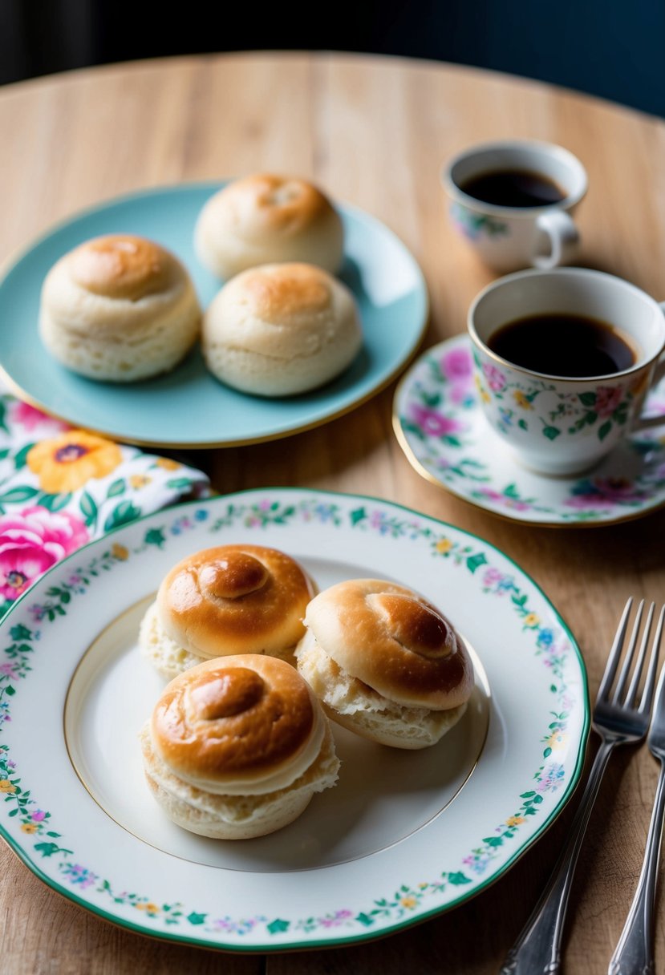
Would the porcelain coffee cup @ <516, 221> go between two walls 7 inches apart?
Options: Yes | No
Yes
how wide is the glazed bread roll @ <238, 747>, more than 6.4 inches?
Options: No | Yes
No
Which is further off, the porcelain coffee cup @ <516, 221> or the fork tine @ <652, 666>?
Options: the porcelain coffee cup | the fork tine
the porcelain coffee cup
